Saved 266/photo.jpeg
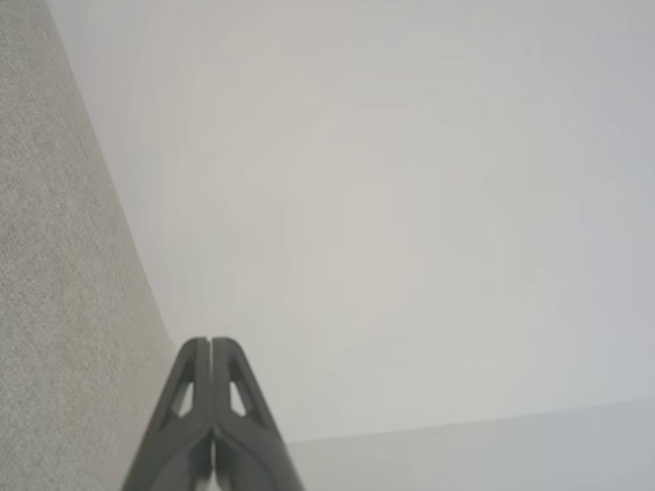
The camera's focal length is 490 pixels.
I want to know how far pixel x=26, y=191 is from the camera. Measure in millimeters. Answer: 227
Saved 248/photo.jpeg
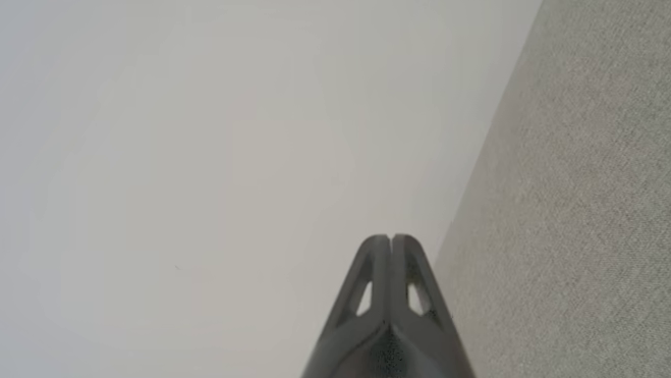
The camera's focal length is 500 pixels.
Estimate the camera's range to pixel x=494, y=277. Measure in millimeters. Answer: 337
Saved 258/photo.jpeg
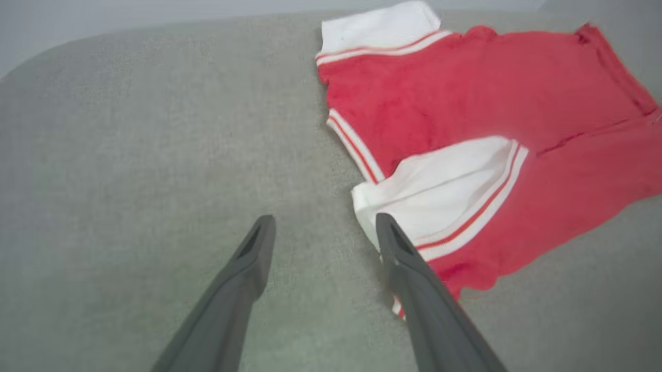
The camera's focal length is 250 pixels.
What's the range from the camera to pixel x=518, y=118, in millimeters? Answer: 250
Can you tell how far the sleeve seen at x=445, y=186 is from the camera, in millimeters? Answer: 190
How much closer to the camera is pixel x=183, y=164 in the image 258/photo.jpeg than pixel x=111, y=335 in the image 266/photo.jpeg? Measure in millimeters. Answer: 99
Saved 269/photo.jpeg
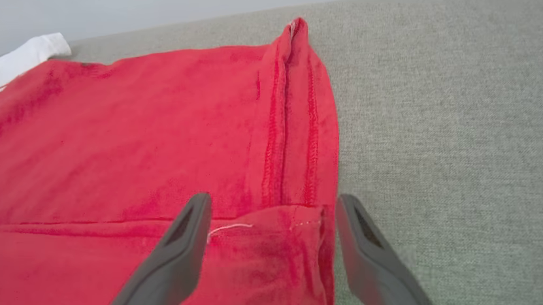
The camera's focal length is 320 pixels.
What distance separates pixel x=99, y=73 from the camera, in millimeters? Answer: 270
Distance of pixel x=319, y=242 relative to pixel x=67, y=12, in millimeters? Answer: 576
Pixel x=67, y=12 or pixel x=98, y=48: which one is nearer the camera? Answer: pixel x=98, y=48
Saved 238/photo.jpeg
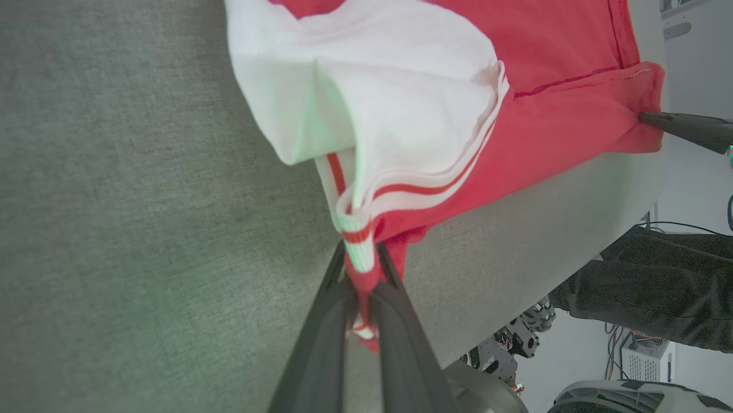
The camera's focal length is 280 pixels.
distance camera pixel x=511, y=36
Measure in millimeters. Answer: 203
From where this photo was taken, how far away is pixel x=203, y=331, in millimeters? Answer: 127
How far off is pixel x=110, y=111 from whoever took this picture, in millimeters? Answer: 106
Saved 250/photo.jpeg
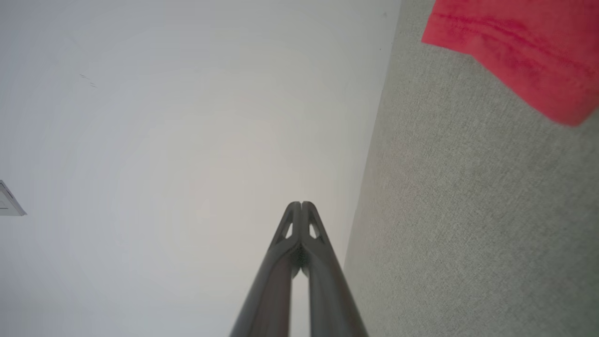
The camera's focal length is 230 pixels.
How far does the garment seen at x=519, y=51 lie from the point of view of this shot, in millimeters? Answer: 99
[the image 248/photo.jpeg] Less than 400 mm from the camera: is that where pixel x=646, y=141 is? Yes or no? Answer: Yes
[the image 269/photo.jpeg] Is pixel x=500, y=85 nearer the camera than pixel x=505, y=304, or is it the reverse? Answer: pixel x=505, y=304
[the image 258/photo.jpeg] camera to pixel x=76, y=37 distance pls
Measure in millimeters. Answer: 247
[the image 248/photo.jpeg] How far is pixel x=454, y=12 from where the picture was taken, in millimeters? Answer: 547
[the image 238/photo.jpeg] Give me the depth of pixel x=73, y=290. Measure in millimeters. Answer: 104
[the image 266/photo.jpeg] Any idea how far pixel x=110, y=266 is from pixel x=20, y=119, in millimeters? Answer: 119
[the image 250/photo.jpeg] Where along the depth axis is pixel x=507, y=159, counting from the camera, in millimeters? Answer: 135
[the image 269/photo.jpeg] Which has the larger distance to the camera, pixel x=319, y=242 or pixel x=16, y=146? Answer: pixel x=16, y=146
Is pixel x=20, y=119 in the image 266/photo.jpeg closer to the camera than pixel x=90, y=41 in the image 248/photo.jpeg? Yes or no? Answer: Yes
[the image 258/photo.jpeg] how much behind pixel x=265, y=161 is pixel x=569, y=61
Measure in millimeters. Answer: 103
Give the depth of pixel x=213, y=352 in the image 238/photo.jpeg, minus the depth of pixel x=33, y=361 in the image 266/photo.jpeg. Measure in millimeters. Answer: -73
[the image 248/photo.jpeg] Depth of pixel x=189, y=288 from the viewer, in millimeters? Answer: 719
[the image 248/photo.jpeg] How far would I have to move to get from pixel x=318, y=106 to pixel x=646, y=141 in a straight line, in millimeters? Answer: 443
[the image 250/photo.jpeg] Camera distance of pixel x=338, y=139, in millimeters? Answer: 605
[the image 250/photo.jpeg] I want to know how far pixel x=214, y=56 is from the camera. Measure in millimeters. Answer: 473
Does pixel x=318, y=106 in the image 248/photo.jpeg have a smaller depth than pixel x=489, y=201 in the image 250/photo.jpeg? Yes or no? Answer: No
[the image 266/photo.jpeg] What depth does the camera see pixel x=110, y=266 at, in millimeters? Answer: 318
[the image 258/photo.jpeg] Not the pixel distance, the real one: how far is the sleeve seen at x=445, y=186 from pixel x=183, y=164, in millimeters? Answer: 200
